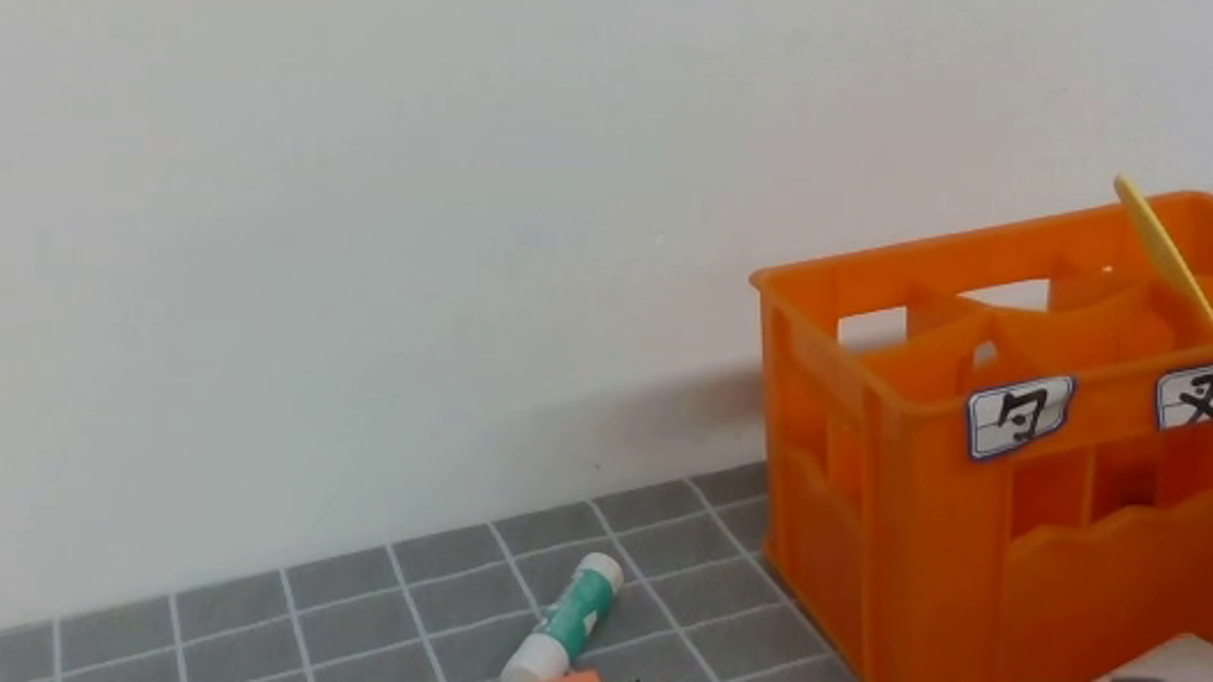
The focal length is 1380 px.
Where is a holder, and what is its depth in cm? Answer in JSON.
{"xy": [1038, 461], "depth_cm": 47.1}
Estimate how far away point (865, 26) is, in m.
0.626
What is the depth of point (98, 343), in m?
0.598
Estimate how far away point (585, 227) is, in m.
0.632
